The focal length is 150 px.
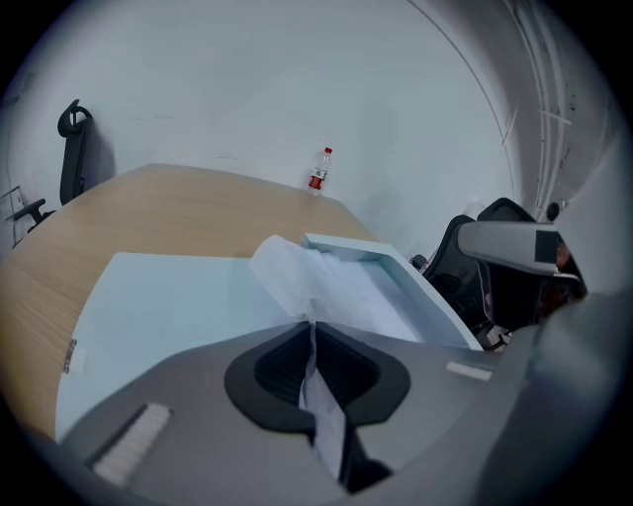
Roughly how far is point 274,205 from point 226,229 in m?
0.21

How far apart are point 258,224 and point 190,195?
0.774ft

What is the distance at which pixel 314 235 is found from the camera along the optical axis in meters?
0.24

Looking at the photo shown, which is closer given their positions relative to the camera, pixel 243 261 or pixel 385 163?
pixel 243 261

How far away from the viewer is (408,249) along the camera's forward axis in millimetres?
1270

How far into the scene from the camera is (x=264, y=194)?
0.51 m

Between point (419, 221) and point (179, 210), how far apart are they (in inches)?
56.74

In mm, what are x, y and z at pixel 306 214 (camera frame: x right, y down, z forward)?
(-24, -115, 481)

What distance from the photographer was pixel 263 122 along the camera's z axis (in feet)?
1.64

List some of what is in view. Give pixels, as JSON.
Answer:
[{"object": "paper", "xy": [326, 286]}, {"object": "small water bottle", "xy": [318, 169]}]

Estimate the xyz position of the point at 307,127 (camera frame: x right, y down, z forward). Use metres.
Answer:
(-0.028, -0.543, 0.554)

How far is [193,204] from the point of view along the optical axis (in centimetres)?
30.7

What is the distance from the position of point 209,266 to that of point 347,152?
763 millimetres

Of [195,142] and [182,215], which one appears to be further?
[195,142]

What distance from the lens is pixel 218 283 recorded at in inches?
7.00

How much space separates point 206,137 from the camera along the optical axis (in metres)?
0.47

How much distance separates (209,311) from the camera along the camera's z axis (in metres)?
0.14

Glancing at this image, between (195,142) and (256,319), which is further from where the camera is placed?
(195,142)
